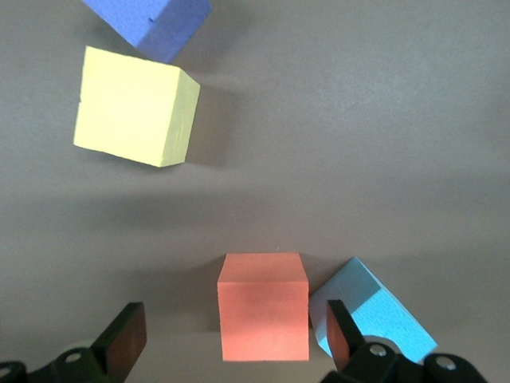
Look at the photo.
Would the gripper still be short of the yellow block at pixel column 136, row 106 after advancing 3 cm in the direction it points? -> yes
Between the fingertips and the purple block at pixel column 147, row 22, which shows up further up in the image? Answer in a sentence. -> The purple block at pixel column 147, row 22 is further up in the image.
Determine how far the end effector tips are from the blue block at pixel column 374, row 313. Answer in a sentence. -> Measured from the fingertips, the blue block at pixel column 374, row 313 is 4.0 in away.
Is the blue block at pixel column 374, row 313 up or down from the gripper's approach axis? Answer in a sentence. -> In the gripper's own frame, pointing straight at the blue block at pixel column 374, row 313 requires the gripper to move down.
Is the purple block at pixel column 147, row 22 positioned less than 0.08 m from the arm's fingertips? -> no
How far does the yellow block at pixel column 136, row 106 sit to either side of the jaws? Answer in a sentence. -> Compared with the fingertips, the yellow block at pixel column 136, row 106 sits off to the side by 2.5 in to the left.
